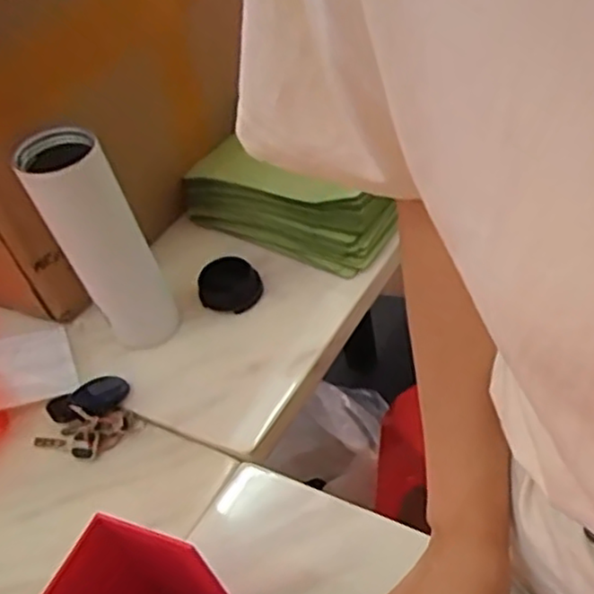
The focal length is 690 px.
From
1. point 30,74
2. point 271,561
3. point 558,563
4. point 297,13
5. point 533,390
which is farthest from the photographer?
point 30,74

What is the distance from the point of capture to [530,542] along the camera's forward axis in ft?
1.23

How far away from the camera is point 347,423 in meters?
1.18

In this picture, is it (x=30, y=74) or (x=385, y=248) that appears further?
(x=385, y=248)

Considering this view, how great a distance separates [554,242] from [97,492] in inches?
20.96

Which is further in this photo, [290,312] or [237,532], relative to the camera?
[290,312]

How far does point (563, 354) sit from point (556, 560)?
0.642 ft

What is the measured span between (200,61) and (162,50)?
0.194 feet

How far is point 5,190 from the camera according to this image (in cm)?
69.8

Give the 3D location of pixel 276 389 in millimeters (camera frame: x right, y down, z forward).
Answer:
(-18, 92, 685)

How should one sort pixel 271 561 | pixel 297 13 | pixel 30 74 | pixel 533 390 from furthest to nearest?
pixel 30 74
pixel 271 561
pixel 297 13
pixel 533 390

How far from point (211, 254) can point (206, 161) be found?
12.6 cm

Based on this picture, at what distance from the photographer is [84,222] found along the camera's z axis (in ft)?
2.13

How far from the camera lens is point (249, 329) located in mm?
754

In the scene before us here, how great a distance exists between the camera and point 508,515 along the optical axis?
1.300 ft

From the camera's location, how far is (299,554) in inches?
22.18

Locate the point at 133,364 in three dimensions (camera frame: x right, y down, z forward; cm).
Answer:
(-15.9, 7.2, 73.4)

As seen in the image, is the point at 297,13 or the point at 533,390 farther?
the point at 297,13

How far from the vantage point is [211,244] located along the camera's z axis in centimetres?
83.9

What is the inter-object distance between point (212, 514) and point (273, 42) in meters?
0.41

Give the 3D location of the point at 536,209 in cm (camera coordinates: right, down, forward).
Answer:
(6.9, -2.5, 19.7)

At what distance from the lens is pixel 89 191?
639 mm

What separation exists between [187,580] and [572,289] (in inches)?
15.89
